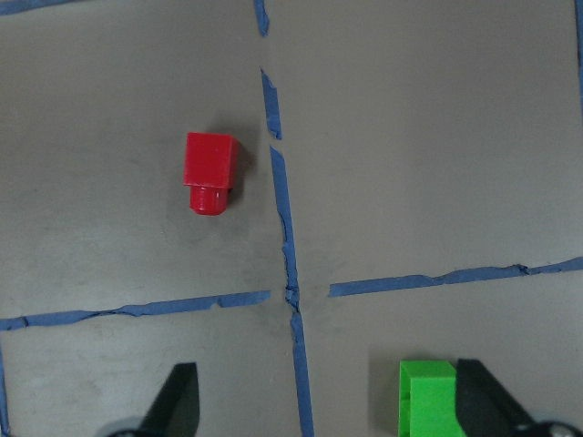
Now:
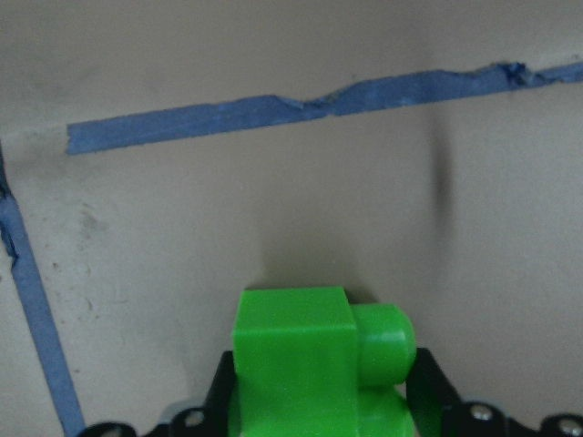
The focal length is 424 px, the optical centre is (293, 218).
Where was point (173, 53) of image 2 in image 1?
[379, 256]
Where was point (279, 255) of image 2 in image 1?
[418, 345]
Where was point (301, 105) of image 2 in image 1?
[432, 279]
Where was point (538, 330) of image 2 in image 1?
[541, 386]
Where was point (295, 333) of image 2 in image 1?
[439, 380]
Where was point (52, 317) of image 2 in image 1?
[307, 373]
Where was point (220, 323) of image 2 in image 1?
[388, 378]
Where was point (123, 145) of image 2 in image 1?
[353, 293]
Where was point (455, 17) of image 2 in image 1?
[497, 246]
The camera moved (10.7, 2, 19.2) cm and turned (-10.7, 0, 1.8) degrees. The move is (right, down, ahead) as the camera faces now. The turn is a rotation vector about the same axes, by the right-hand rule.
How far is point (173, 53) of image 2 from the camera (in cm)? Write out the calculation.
In image 1: (379, 256)
Lens distortion: small
Corrected for the turn = (379, 256) rotated by (10.7, 0, -1.8) degrees = (379, 174)
Shift in x = 379 - 173 = 206 px
Pixels from centre = 379 - 293 = 86 px
Depth = (focal length · move right - pixels from centre · move ahead) / shift = (424 · 10.7 - 86 · 19.2) / 206 = (4536.8 - 1651.2) / 206 = 2885.6 / 206 = 14.0 cm
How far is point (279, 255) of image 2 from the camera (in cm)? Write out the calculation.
In image 1: (418, 345)
Lens distortion: small
Corrected for the turn = (418, 345) rotated by (10.7, 0, -1.8) degrees = (416, 259)
Shift in x = 416 - 279 = 137 px
Pixels from centre = 416 - 293 = 123 px
Depth = (focal length · move right - pixels from centre · move ahead) / shift = (424 · 10.7 - 123 · 19.2) / 137 = (4536.8 - 2361.6) / 137 = 2175.2 / 137 = 15.9 cm
